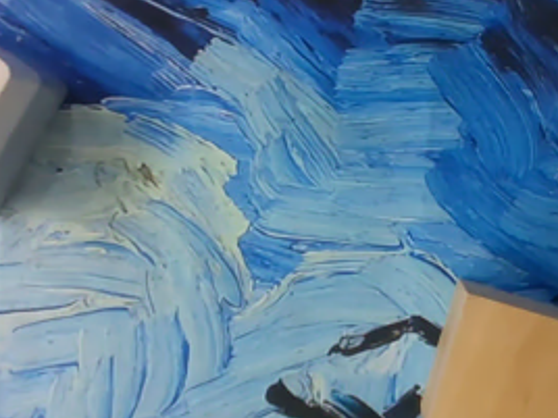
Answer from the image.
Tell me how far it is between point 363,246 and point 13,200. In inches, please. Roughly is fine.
6 inches
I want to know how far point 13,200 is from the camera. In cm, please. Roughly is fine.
44 centimeters
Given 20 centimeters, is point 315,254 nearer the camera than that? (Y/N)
N
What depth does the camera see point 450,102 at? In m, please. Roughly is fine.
0.42 meters
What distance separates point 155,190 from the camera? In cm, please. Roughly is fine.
43 centimeters
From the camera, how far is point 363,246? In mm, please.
422 millimeters
